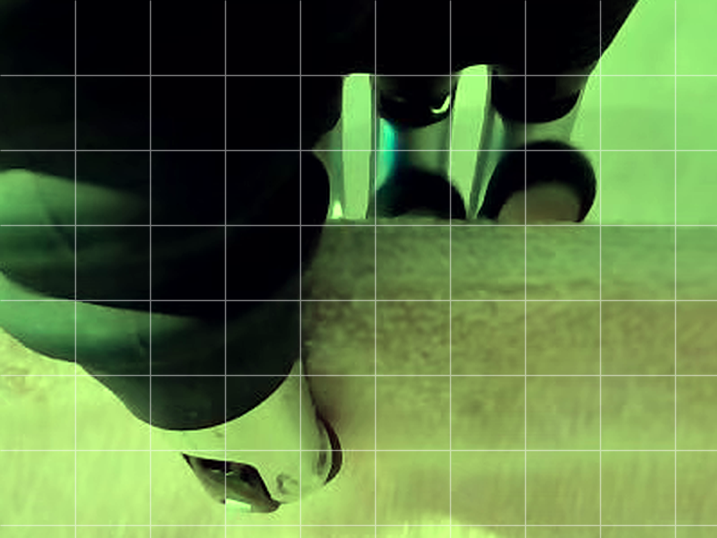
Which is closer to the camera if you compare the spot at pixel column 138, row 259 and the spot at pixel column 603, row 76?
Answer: The spot at pixel column 138, row 259.
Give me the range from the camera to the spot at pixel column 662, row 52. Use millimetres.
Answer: 150 mm.
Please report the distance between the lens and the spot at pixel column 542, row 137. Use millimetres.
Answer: 126 mm.
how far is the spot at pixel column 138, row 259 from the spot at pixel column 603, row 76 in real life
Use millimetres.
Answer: 134 mm.
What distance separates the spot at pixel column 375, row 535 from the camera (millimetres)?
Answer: 115 mm.
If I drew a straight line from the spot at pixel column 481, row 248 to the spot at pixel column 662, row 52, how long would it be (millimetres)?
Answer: 74 mm.
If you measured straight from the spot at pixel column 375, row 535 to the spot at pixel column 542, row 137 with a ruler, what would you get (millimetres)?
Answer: 95 mm.
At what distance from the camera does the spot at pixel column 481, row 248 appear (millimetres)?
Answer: 123 mm.
